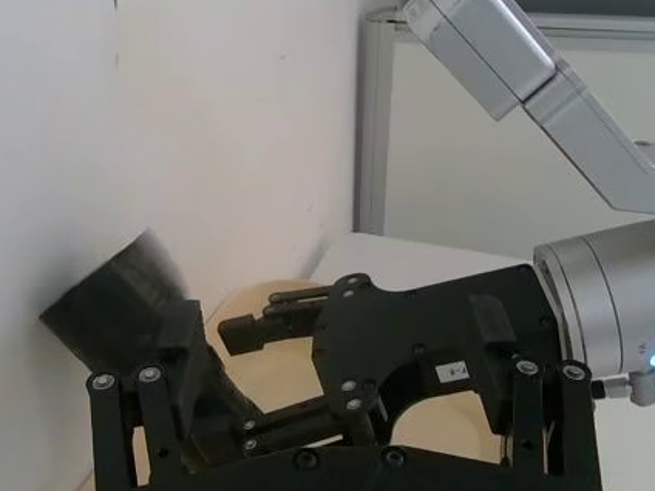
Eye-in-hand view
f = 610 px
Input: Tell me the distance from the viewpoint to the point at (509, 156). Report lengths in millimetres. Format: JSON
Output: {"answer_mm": 835}
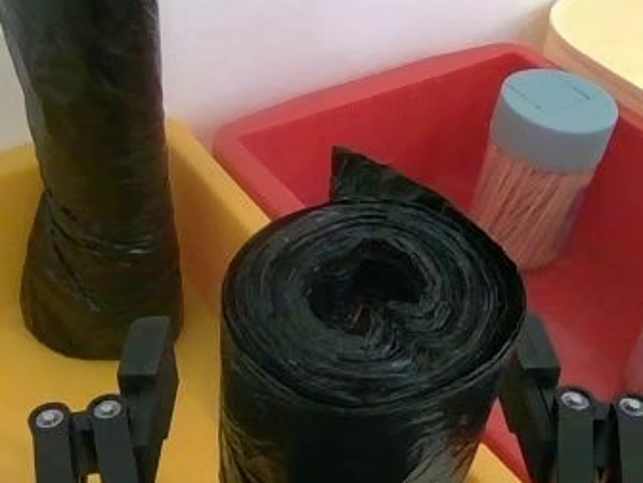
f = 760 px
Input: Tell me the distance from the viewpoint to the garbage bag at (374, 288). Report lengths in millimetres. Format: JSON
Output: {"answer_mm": 138}
